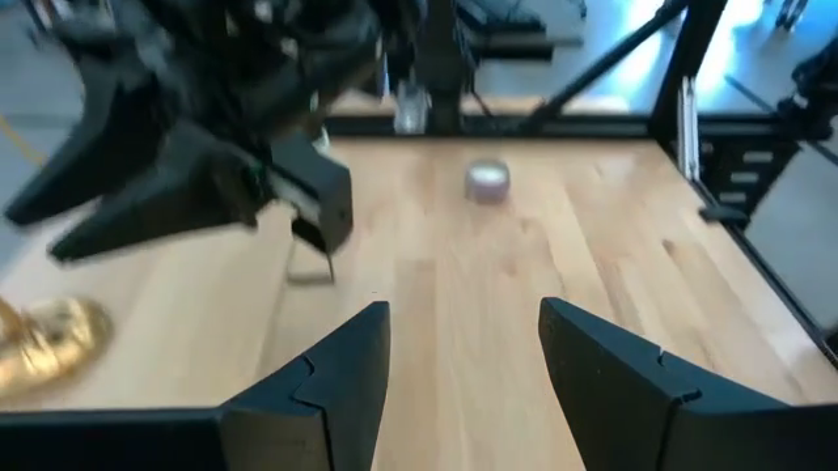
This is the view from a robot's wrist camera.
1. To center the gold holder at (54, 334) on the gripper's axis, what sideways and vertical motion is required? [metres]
left by 0.218 metres, down by 0.075 metres
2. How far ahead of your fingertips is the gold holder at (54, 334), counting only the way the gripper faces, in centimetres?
10.6 centimetres
